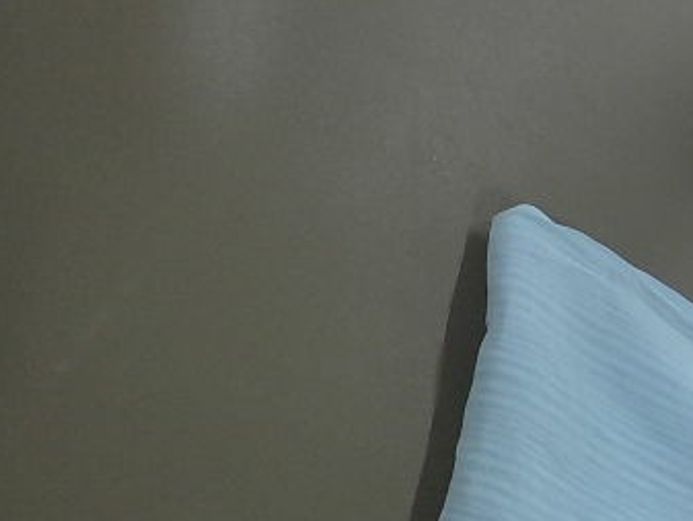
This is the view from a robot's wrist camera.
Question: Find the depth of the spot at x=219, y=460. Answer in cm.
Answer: It's roughly 31.2 cm from the lens.

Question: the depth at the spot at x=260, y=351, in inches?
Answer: The camera is 12.9 in from the spot at x=260, y=351.

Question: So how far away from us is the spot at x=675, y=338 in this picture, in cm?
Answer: I'd estimate 41.2 cm.

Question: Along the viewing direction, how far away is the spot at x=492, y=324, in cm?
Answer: 36.8 cm.

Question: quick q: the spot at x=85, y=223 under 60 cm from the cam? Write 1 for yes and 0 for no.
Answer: 1

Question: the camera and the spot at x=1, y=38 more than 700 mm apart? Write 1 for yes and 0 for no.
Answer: 0

